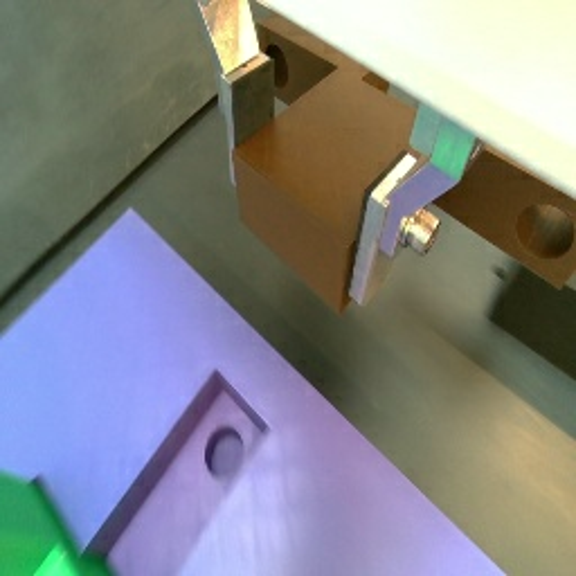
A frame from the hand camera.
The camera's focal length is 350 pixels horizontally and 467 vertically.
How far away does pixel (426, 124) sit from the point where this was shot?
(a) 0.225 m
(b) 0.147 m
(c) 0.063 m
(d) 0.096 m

d

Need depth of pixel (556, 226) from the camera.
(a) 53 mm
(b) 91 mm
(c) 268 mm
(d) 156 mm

d

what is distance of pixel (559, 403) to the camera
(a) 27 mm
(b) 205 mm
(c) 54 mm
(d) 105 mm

b

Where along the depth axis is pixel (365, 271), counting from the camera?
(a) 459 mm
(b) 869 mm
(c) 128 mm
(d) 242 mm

c

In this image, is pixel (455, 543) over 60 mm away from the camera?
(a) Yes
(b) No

a

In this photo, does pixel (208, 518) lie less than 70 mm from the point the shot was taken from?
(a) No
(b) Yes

a

